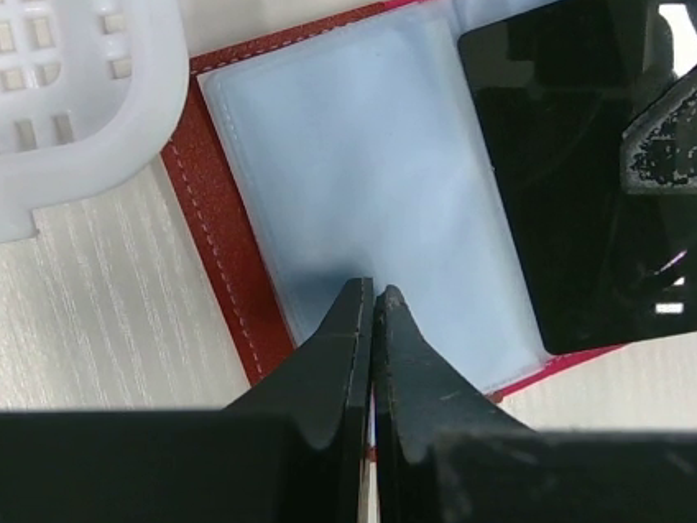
Query: Leave the leftmost of the two items and take the other. Which one gets taken, the black card at (589, 153) or the wallet at (207, 237)? Return JSON.
Result: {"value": "the black card"}
Query: Knock the black card at (589, 153) into the wallet at (207, 237): which way does the wallet at (207, 237) go on camera, right or left? Return JSON.
Result: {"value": "left"}
